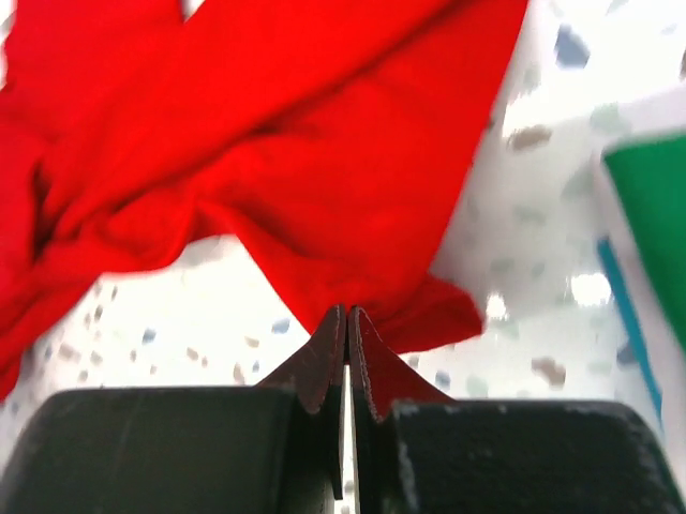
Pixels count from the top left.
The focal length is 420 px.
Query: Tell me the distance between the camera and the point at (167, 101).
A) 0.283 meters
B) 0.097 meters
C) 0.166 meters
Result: A) 0.283 meters
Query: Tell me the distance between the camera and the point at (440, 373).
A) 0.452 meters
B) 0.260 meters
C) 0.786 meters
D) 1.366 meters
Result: B) 0.260 meters
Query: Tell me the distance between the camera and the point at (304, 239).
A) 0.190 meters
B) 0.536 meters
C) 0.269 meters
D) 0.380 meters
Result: C) 0.269 meters
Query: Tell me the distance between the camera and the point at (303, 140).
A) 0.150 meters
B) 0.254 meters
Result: B) 0.254 meters
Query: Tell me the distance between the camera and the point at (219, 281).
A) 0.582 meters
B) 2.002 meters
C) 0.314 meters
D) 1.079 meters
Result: C) 0.314 meters
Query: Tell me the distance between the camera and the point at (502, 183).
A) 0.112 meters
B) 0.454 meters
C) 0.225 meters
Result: C) 0.225 meters
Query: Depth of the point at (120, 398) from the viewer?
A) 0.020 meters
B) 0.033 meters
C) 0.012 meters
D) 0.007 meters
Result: B) 0.033 meters
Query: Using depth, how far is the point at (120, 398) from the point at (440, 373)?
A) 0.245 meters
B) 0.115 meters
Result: A) 0.245 meters
